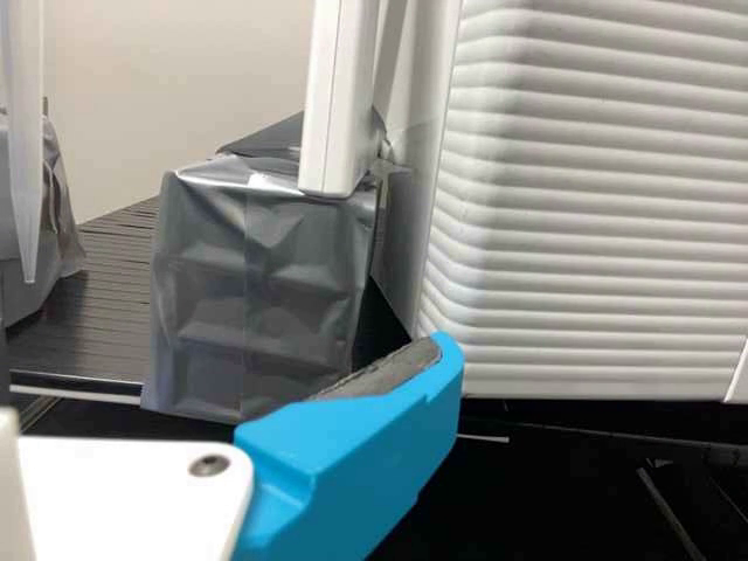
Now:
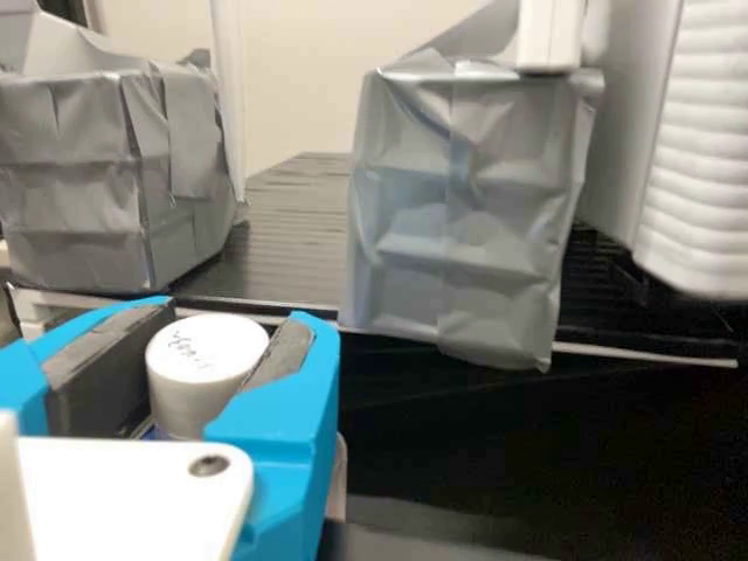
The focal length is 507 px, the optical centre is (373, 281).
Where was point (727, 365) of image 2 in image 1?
[501, 440]
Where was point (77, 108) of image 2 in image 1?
out of view
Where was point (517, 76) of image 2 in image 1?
[302, 194]
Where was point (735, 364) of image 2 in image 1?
[507, 439]
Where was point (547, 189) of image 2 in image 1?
[334, 292]
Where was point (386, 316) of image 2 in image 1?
[189, 399]
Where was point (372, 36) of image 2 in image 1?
[254, 82]
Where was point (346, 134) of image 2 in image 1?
hidden
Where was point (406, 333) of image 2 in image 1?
[210, 416]
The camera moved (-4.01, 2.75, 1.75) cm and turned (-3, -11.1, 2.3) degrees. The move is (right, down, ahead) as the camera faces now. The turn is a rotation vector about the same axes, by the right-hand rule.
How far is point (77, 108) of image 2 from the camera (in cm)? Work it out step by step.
Match in image 1: out of view, so can't triangulate
Estimated depth ≈ 24.6 cm
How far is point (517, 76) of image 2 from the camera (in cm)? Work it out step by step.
Match in image 1: (302, 194)
Lens distortion: small
Without the rotation = (302, 194) rotated by (3, 11.1, -2.3) degrees = (397, 168)
Disparity in x = 397 - 517 = -120 px
Pixels from centre = 397 - 373 = 24 px
Depth = (focal length · move right - pixels from centre · move ahead) / disparity = (507 · (-4.01) - 24 · 1.75) / (-120) = (-2033.07 - 42) / (-120) = -2075.07 / (-120) = 17.3 cm
